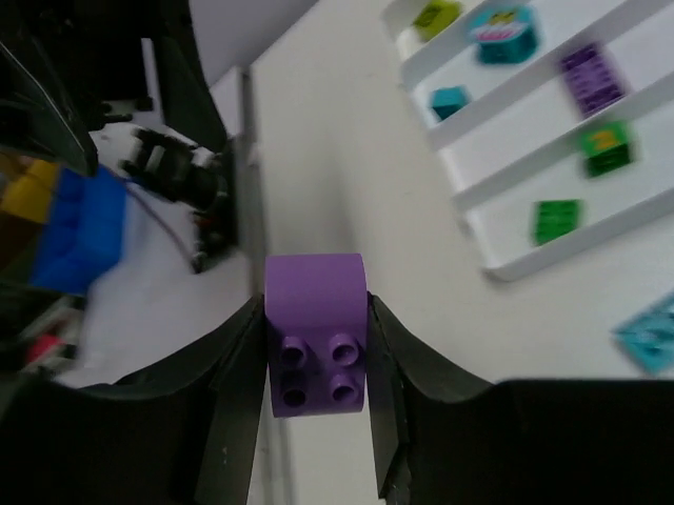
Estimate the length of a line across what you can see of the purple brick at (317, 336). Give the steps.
Physical size ~ 5.3 cm
Edge pixels: (314, 256), (320, 412)
Size in pixels = sqrt((320 - 314)**2 + (412 - 256)**2) = 156 px
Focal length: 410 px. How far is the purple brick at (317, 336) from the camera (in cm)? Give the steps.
Distance = focal length * physical size / size in pixels = 410 * 5.3 / 156 = 13.9 cm
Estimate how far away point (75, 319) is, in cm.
87.8
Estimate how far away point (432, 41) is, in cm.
42.9
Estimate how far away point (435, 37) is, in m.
0.427
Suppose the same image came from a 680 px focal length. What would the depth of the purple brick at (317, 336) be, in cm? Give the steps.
Distance = focal length * physical size / size in pixels = 680 * 5.3 / 156 = 23.1 cm
